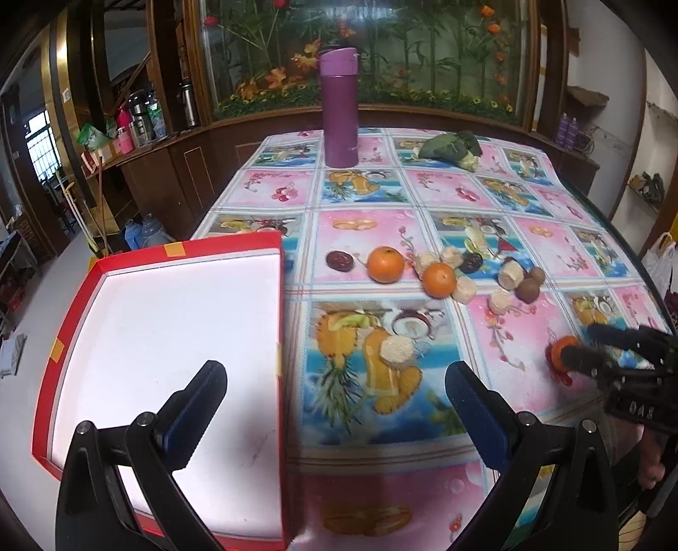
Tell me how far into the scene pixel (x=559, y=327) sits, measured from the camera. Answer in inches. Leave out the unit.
7.7

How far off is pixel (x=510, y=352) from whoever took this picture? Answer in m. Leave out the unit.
0.187

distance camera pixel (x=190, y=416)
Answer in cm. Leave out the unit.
7.2

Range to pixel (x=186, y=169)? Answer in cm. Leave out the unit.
117.2

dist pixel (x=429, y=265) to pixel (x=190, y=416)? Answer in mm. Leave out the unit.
226

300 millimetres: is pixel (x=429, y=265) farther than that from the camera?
Nope

